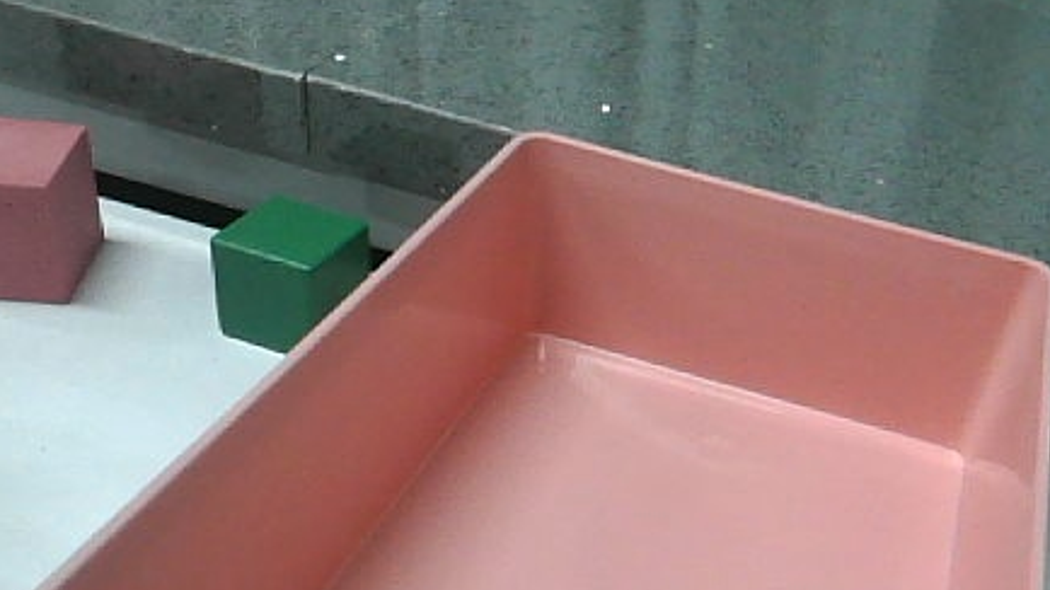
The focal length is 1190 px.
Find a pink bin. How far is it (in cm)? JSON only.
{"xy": [540, 581], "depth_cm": 43.9}
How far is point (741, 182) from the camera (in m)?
0.534
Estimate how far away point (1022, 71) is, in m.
0.718
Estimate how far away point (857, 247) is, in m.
0.503
